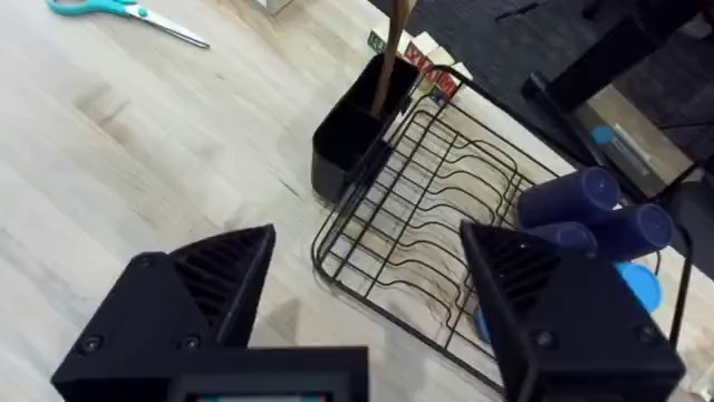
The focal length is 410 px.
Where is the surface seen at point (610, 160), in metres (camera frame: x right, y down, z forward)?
(1.077, -0.150, 1.765)

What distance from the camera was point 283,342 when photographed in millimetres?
445

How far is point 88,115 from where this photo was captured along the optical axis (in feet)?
1.552

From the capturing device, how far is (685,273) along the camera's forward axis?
0.495m

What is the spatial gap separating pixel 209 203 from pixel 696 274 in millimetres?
700

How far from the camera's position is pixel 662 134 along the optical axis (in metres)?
1.768

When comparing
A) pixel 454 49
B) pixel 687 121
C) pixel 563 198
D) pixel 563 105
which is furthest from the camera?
pixel 687 121

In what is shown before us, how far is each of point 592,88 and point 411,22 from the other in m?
0.799

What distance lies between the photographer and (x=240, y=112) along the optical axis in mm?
520

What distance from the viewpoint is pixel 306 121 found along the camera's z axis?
0.538 metres

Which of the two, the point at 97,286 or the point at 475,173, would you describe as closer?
the point at 97,286

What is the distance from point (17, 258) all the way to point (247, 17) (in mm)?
397

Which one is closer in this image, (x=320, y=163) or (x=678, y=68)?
(x=320, y=163)

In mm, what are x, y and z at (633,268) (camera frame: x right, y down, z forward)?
(289, 79, 434)

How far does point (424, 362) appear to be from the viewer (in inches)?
18.57

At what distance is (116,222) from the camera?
44.3cm

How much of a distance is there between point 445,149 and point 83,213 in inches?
17.64

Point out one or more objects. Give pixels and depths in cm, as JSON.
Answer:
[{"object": "rack", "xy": [434, 212], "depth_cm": 54.0}]
